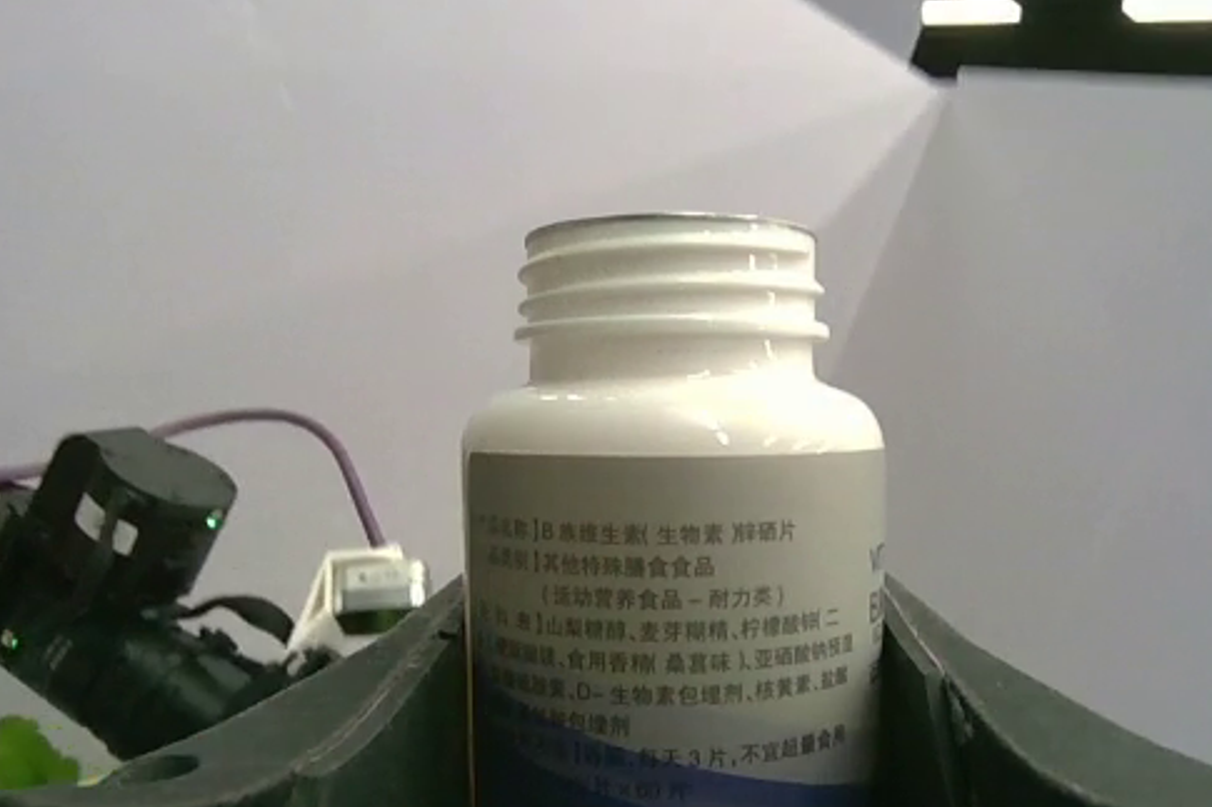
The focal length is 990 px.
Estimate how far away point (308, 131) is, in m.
0.747
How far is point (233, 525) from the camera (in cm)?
83.3
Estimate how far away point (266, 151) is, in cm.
73.6
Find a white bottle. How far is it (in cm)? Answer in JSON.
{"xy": [675, 675], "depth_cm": 9.9}
